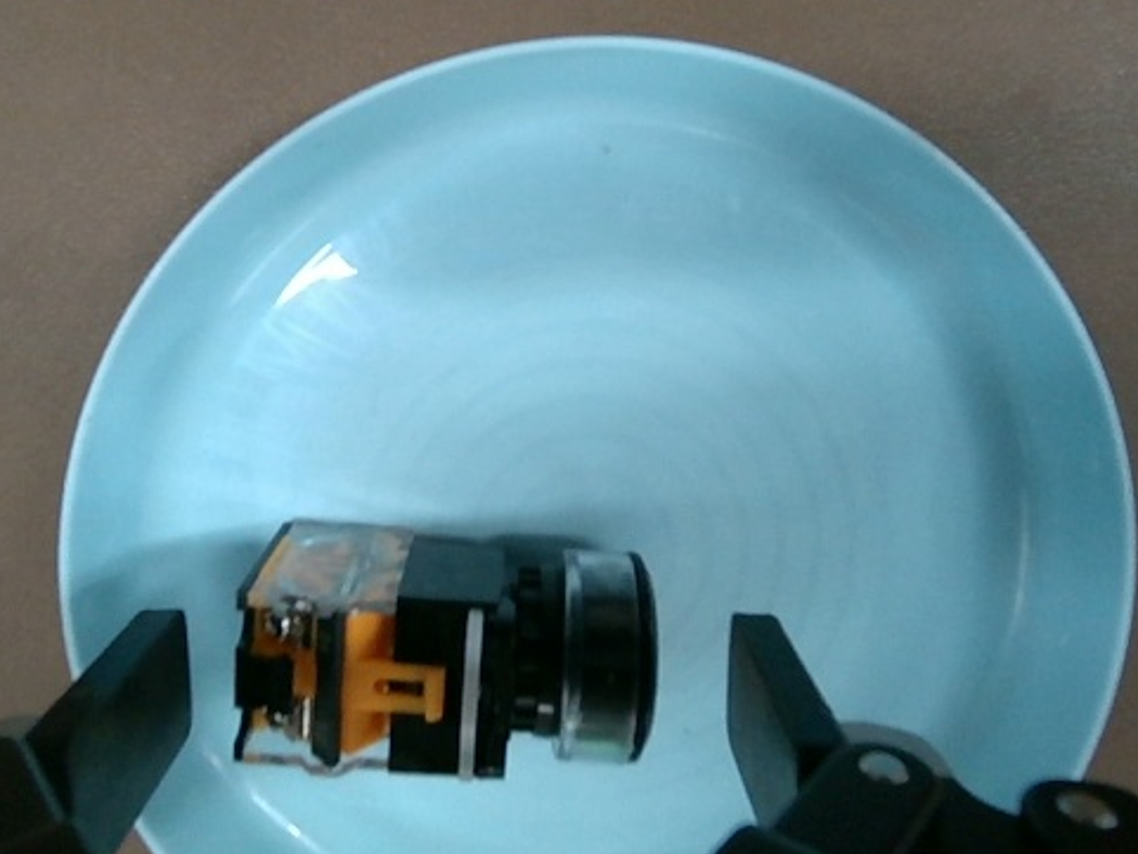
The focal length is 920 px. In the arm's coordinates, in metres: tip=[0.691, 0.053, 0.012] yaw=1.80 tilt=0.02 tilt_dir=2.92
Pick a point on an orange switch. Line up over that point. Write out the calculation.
Orange switch: at (438, 661)
Where the gripper would land: (458, 664)
Error right in the image ≈ -0.002 m
Error up in the image ≈ 0.011 m
Image right, in the arm's axes = (cos(yaw), sin(yaw)) = (cos(1.80), sin(1.80)) = (-0.227, 0.974)
Image up, in the arm's axes = (-sin(yaw), cos(yaw)) = (-0.974, -0.227)
Move = error right × image right + error up × image up = -0.002 × (-0.227, 0.974) + 0.011 × (-0.974, -0.227) = (-0.010, -0.004) m
Goal = tip + move = (0.691, 0.053) + (-0.010, -0.004) = (0.681, 0.049) m
Distance to move = √((-0.010)² + (-0.004)²) = 0.011 m
Lined up before the move (within 0.02 m)? 0.011 < 0.02, so yes
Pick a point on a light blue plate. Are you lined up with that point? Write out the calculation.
Light blue plate: at (699, 285)
Where the gripper would land: (458, 664)
Error right in the image ≈ 0.044 m
Error up in the image ≈ 0.067 m
Image right, in the arm's axes = (cos(yaw), sin(yaw)) = (cos(1.80), sin(1.80)) = (-0.227, 0.974)
Image up, in the arm's axes = (-sin(yaw), cos(yaw)) = (-0.974, -0.227)
Move = error right × image right + error up × image up = 0.044 × (-0.227, 0.974) + 0.067 × (-0.974, -0.227) = (-0.075, 0.028) m
Goal = tip + move = (0.691, 0.053) + (-0.075, 0.028) = (0.616, 0.081) m
Distance to move = √((-0.075)² + 0.028²) = 0.080 m
Lined up (within 0.02 m)? 0.080 ≥ 0.02, so no
